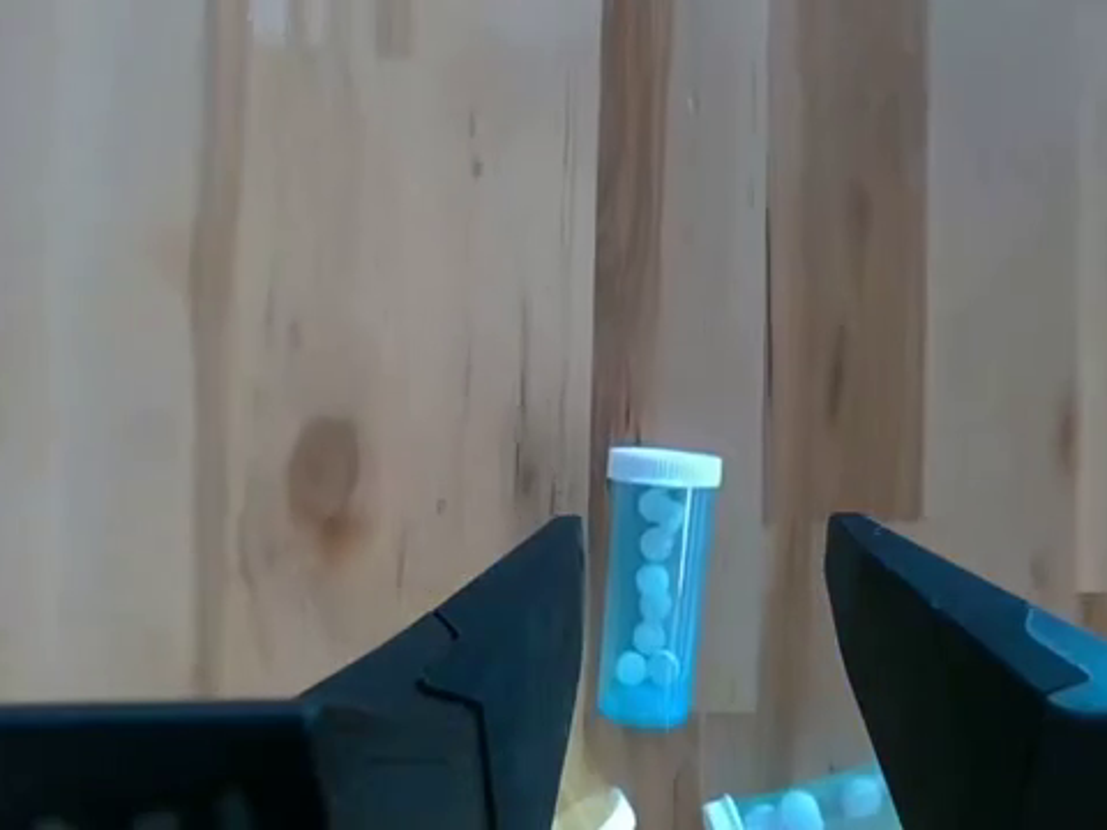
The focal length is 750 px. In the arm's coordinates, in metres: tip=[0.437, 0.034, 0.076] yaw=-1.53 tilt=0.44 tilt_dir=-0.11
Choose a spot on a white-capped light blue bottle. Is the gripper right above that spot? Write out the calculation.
White-capped light blue bottle: at (665, 480)
Going straight down, the gripper lands at: (670, 513)
Offset right in the picture ≈ -0.003 m
Offset up in the picture ≈ 0.008 m
Picture right, in the arm's axes = (cos(yaw), sin(yaw)) = (cos(-1.53), sin(-1.53)) = (0.041, -0.999)
Picture up, in the arm's axes = (-sin(yaw), cos(yaw)) = (0.999, 0.041)
Move = offset right × picture right + offset up × picture up = -0.003 × (0.041, -0.999) + 0.008 × (0.999, 0.041) = (0.008, 0.003) m
New position = tip + move = (0.437, 0.034) + (0.008, 0.003) = (0.445, 0.037) m
Length of the move = √(0.008² + 0.003²) = 0.009 m
Lined up (within 0.02 m)? 0.009 < 0.02, so yes
